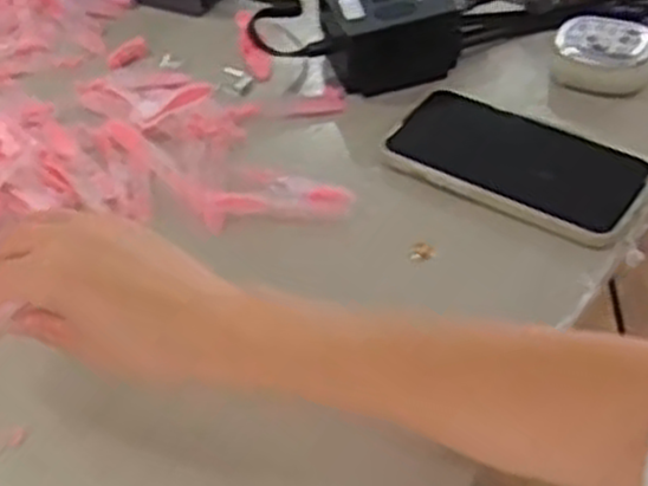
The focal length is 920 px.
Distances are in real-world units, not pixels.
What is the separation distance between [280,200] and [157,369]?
16.3 cm

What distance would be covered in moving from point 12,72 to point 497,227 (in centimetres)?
36.2

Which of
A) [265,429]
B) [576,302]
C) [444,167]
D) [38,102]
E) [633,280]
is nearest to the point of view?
[265,429]

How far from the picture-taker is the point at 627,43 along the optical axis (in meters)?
0.585

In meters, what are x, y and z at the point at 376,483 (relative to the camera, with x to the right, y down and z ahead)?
(0.024, 0.110, 0.423)

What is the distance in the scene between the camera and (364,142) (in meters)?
0.559

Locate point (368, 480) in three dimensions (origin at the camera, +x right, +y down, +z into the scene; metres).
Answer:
(0.020, 0.110, 0.424)

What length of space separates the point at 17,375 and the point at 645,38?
0.418 meters

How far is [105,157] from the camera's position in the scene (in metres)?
0.566

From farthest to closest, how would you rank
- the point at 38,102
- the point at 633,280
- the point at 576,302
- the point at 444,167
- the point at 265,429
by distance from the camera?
the point at 633,280 → the point at 38,102 → the point at 444,167 → the point at 576,302 → the point at 265,429

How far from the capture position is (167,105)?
592 millimetres

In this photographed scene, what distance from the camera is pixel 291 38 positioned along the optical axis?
2.128 ft

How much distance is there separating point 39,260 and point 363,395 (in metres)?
0.154

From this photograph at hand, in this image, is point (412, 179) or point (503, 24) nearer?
point (412, 179)

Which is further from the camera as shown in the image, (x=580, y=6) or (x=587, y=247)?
(x=580, y=6)

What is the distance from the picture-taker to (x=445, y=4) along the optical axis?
1.931ft

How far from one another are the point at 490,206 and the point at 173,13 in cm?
30.3

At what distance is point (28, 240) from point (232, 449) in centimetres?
13.4

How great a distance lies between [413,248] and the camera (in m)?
0.512

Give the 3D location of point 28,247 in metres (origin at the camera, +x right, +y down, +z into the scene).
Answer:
(-0.131, 0.002, 0.403)

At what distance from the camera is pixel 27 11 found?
69.0cm

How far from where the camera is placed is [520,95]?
1.959 ft
